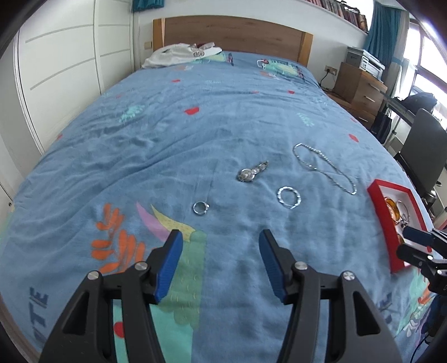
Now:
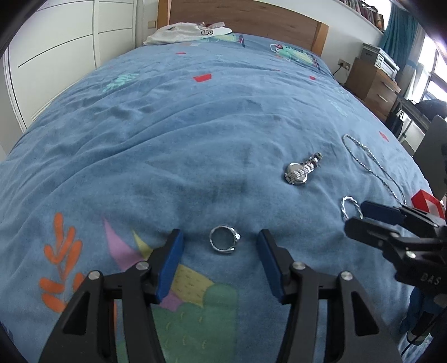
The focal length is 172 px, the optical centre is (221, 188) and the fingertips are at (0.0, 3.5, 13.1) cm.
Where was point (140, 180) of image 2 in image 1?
[157, 182]
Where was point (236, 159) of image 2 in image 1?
[208, 169]
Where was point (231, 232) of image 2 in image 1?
[204, 204]
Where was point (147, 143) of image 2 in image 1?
[159, 163]
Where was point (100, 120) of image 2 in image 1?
[124, 147]
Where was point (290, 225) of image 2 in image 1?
[237, 202]
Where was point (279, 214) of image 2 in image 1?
[231, 196]
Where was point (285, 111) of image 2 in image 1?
[248, 133]
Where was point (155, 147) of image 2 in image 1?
[164, 165]
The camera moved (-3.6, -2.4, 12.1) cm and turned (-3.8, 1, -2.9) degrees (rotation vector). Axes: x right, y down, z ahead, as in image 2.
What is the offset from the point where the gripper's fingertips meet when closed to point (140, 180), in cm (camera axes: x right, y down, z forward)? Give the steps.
In image 1: (157, 182)
Lens distortion: small
With the camera's turn undone = (157, 182) rotated by (3.8, -1, 2.9) degrees = (154, 167)
Disparity in x = 154 - 140 = 14 px
Pixels from centre = 154 - 221 = -67 px
Depth = (focal length * move right - pixels from centre * move ahead) / disparity = (172 * (-3.6) - (-67) * 12.1) / 14 = (-619.2 - (-810.7)) / 14 = 191.5 / 14 = 13.7 cm
Right of the camera ~ -7.0 cm
Down from the camera ~ -0.6 cm
Offset = (right, down, depth) - fingertips = (-7.0, -0.6, 13.7) - (0.0, 3.5, 13.1) = (-7.0, -4.1, 0.6) cm
Between the fingers? no
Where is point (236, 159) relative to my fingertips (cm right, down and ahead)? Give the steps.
In image 1: (208, 169)
Lens distortion: small
With the camera's turn undone = (208, 169) rotated by (3.8, -1, 2.9) degrees = (206, 157)
Disparity in x = 206 - 236 = -30 px
Pixels from centre = 206 - 221 = -15 px
Depth = (focal length * move right - pixels from centre * move ahead) / disparity = (172 * (-3.6) - (-15) * 12.1) / (-30) = (-619.2 - (-181.5)) / (-30) = -437.7 / (-30) = 14.6 cm
Right of the camera = (x - centre x) * depth / focal length = (236 - 221) * 14.6 / 172 = 1.3 cm
Down from the camera = (y - centre y) * depth / focal length = (159 - 188) * 14.6 / 172 = -2.5 cm
Offset = (right, down, depth) - fingertips = (1.3, -2.5, 14.6) - (0.0, 3.5, 13.1) = (1.3, -6.0, 1.5) cm
Between the fingers? no
